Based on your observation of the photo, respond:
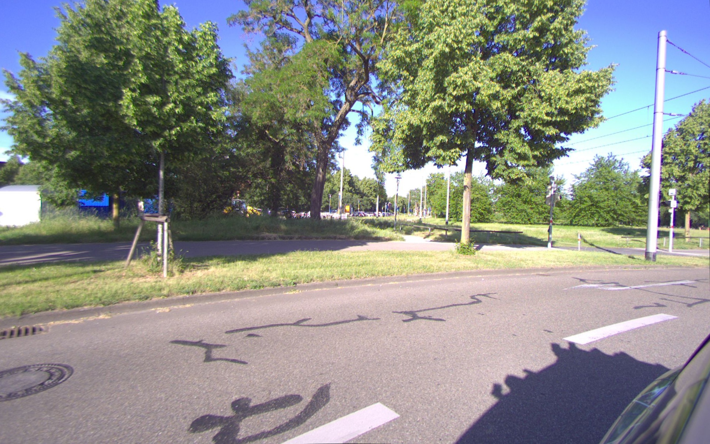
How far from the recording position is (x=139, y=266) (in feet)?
25.3

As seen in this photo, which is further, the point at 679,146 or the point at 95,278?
the point at 679,146

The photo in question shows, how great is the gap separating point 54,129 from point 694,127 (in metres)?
36.3

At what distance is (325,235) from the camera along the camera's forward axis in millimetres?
17606

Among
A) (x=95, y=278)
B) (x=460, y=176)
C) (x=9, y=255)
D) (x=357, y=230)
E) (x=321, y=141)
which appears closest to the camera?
(x=95, y=278)

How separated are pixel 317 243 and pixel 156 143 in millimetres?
8644

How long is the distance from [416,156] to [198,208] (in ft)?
48.8

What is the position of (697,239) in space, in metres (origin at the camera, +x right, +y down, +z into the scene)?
(25.64, 1.51, 27.06)

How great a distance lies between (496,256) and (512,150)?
3591 millimetres

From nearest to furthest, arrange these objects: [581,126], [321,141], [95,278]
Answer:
[95,278] → [581,126] → [321,141]

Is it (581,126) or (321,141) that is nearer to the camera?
(581,126)

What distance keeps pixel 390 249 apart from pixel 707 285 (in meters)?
8.86

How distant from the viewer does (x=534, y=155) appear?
488 inches

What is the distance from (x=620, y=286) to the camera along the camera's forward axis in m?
8.57

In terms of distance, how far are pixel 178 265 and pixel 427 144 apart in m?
9.38

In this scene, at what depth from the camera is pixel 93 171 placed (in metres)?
15.4

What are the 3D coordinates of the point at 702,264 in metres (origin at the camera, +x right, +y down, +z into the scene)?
(13.20, 1.68, 13.74)

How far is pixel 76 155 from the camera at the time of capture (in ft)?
43.7

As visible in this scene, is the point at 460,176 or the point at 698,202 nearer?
the point at 698,202

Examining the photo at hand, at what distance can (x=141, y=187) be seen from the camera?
46.8 ft

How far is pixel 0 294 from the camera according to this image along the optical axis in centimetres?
544

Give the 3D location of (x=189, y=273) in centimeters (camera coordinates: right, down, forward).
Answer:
(-340, 113, 776)

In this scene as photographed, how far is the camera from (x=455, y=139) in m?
11.5
